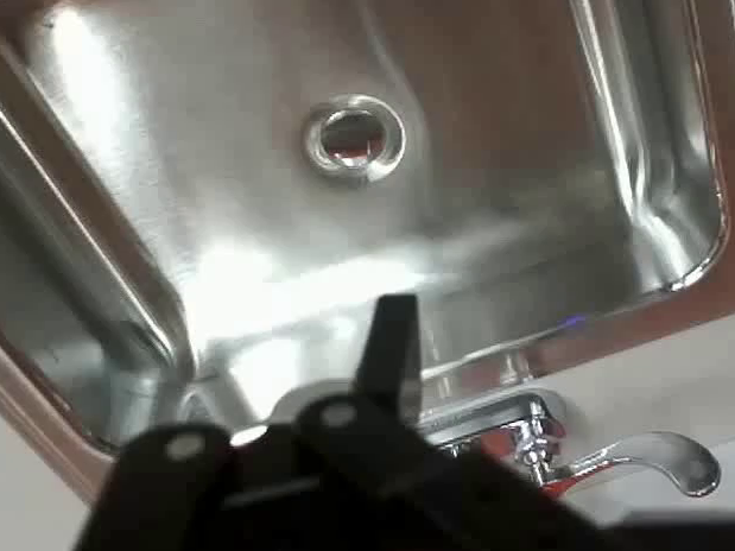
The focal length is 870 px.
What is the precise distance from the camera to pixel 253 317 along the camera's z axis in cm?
64.5

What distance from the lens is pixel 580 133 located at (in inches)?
22.43

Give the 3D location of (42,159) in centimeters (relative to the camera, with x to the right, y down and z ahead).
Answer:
(-19.4, -7.1, 55.3)

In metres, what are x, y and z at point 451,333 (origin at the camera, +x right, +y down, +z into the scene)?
(0.058, 0.039, 0.593)

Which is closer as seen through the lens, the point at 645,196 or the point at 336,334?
the point at 645,196

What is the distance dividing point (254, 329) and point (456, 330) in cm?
15.0

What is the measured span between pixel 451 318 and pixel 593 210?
0.409ft

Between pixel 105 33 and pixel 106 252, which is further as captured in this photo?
pixel 106 252

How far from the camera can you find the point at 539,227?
60.2 centimetres

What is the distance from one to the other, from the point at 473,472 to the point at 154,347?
56.0 centimetres

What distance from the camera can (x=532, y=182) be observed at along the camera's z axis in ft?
1.944

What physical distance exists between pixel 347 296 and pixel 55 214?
19.6 centimetres

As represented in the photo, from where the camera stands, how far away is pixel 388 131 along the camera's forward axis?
22.50 inches

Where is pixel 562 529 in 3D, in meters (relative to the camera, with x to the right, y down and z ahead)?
(0.019, 0.025, 0.085)

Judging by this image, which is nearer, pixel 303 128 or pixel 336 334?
pixel 303 128

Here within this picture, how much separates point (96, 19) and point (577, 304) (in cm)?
34.2

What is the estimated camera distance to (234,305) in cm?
64.4

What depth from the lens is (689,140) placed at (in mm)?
496

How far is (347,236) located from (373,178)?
1.98 inches

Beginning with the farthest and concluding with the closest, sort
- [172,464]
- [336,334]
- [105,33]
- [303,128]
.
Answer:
1. [336,334]
2. [303,128]
3. [105,33]
4. [172,464]

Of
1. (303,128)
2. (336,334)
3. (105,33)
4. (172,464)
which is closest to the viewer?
(172,464)

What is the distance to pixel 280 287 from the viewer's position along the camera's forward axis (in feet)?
2.099

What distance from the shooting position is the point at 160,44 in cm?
53.1
